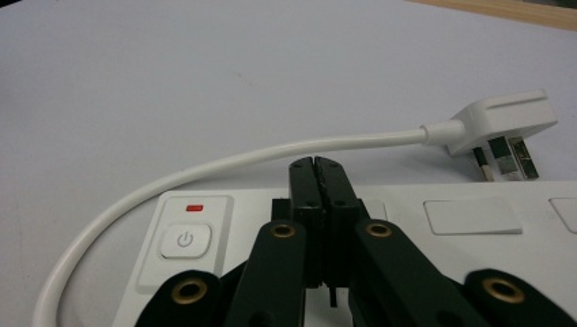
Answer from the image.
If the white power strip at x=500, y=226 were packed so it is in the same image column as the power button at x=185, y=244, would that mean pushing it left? yes
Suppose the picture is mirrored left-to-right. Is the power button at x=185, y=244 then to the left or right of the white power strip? right
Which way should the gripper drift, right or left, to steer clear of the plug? left
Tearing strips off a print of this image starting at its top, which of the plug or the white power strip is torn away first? the plug
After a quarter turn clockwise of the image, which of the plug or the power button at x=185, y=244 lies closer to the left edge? the power button
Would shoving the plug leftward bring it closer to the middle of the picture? yes
